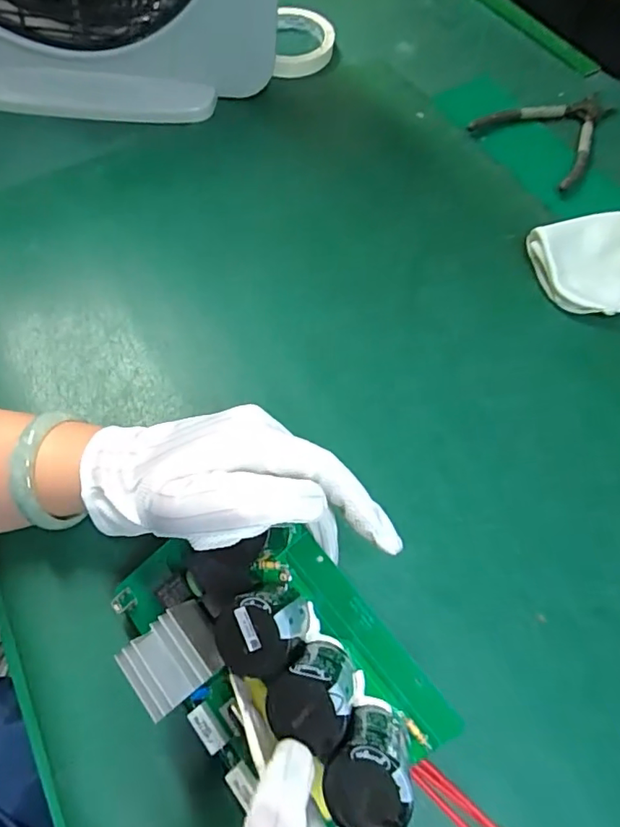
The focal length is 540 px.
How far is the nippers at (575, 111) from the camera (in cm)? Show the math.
Opposite edges: (473, 120), (574, 187)
Real size ≈ 11.6 cm
Apparent size = √((574 − 473)² + (187 − 120)²) = 121 px
Distance from the camera = focal length × real size ÷ apparent size = 540 × 11.6 ÷ 121 = 51.8 cm
